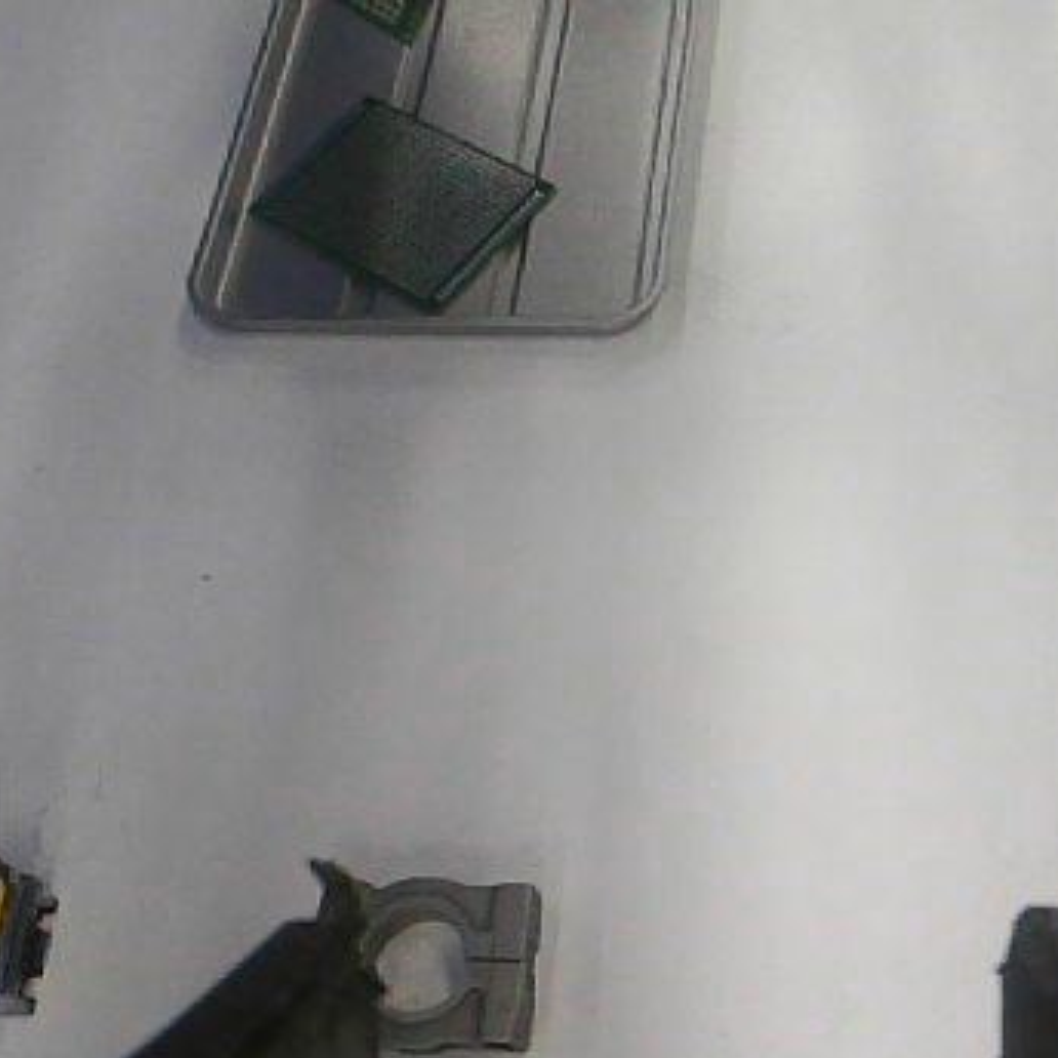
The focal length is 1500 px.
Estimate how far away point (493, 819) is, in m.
0.38
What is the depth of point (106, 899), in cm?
38.0
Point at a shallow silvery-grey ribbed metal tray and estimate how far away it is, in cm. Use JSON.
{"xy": [576, 90], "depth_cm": 49.2}
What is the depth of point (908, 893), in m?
0.36
